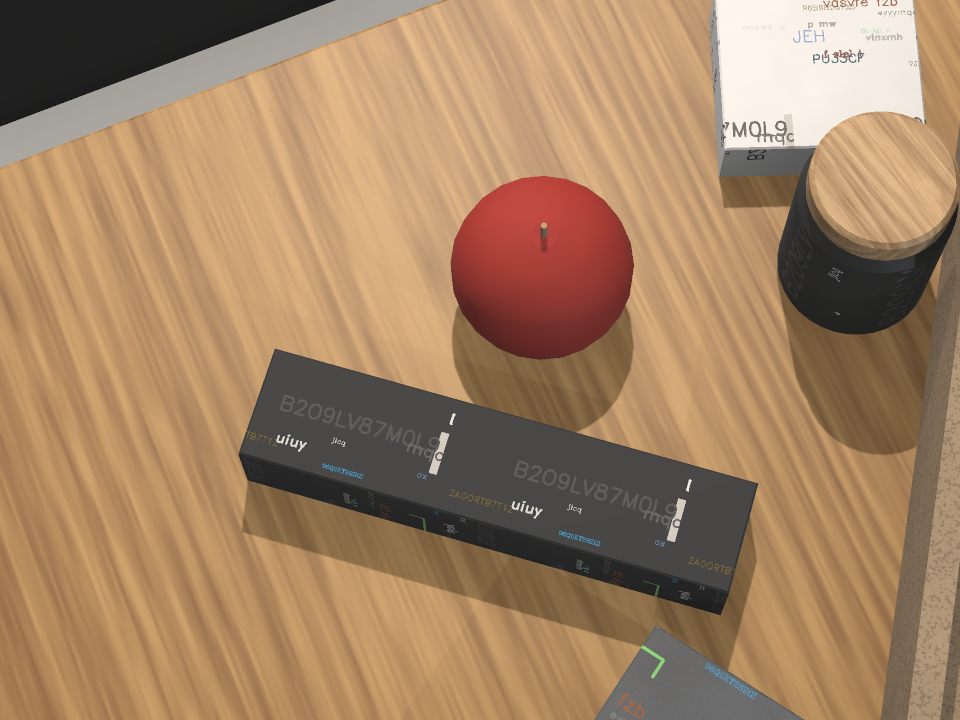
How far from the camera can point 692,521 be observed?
909 millimetres

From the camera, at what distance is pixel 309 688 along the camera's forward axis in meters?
0.93

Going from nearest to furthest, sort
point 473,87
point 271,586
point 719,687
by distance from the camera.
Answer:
point 719,687 < point 271,586 < point 473,87

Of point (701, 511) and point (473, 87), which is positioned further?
point (473, 87)

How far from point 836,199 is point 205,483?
0.28 meters

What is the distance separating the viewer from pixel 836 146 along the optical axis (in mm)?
899

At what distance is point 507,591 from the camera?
3.080ft

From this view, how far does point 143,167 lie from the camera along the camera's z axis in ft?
3.29

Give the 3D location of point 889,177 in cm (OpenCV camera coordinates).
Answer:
(15.8, -7.0, 89.5)

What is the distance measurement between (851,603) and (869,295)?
0.408ft

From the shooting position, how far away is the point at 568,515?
0.91m

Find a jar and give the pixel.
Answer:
(868,222)

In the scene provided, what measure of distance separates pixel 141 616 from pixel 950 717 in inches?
12.80

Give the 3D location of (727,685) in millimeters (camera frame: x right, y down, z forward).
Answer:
(94, 124, 882)

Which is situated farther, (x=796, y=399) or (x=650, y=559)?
(x=796, y=399)

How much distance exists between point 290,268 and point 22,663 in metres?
0.20

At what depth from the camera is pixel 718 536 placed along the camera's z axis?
35.70 inches

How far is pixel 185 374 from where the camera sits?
0.97 meters
